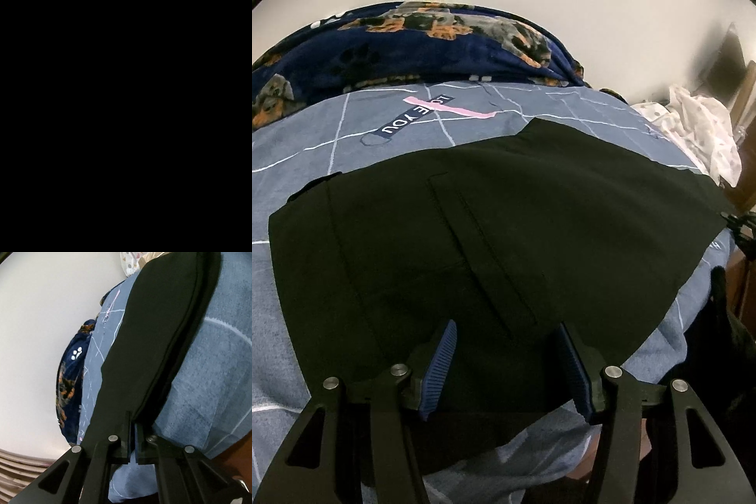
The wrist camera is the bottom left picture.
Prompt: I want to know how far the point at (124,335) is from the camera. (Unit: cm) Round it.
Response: 16 cm.

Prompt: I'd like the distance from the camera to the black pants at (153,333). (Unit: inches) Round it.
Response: I'd say 4 in.

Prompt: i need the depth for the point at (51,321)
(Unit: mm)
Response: Close to 514 mm.

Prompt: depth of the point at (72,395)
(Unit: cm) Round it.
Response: It's roughly 54 cm from the lens.

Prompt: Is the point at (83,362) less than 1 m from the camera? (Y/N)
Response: Y.

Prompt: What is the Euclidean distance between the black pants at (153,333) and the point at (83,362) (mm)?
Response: That's roughly 492 mm.

